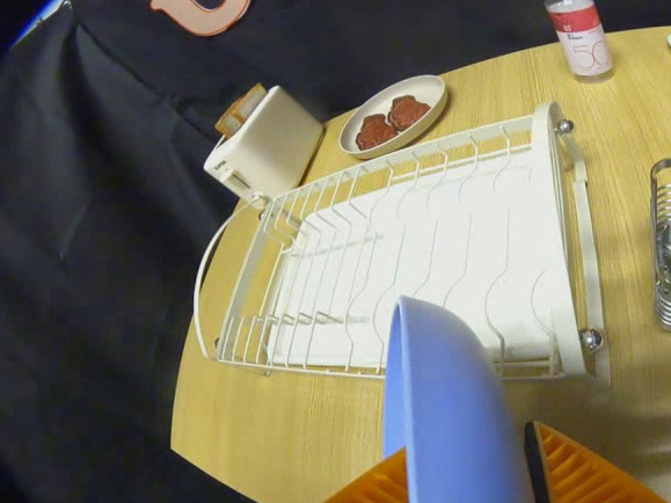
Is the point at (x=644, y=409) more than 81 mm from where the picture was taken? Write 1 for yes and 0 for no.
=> 1
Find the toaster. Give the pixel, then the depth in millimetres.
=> (x=265, y=141), 598 mm
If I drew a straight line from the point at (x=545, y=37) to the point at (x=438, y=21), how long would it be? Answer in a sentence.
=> Going straight from the point at (x=545, y=37) to the point at (x=438, y=21) covers 189 mm.
